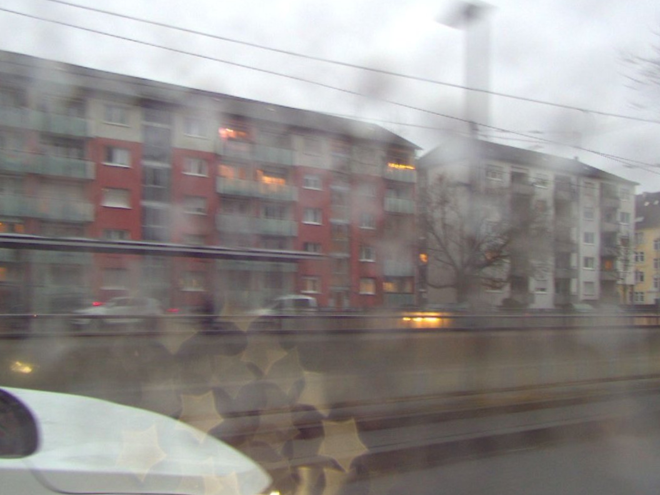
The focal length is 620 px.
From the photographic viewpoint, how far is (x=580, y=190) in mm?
71843

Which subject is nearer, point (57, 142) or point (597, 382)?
point (597, 382)

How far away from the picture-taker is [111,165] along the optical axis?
130ft

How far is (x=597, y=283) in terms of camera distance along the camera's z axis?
7529 centimetres

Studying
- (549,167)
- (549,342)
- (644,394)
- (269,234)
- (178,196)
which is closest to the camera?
(549,342)

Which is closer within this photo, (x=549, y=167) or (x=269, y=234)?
(x=269, y=234)

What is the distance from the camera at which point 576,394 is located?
7.97 meters

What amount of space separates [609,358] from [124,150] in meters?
37.1

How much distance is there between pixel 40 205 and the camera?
3647 cm

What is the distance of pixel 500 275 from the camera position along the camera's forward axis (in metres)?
57.7

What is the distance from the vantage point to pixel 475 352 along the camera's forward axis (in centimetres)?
720

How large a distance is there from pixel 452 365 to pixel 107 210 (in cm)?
3628

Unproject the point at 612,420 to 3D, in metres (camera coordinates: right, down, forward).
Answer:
(3.19, 1.90, 7.31)

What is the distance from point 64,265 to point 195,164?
1261 centimetres

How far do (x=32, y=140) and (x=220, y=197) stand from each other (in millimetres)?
13896

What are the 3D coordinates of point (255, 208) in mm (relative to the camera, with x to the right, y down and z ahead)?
(-5689, -2818, 45968)

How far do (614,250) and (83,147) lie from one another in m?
60.0

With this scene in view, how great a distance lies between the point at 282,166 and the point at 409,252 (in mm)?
14253

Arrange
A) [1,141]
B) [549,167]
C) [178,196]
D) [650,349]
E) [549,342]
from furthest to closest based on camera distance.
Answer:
[549,167] → [178,196] → [1,141] → [650,349] → [549,342]

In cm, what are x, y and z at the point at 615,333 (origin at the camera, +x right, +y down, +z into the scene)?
(380, 112, 873)

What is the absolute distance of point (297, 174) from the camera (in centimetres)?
4857

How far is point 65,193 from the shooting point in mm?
38960

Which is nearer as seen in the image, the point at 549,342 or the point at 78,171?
the point at 549,342
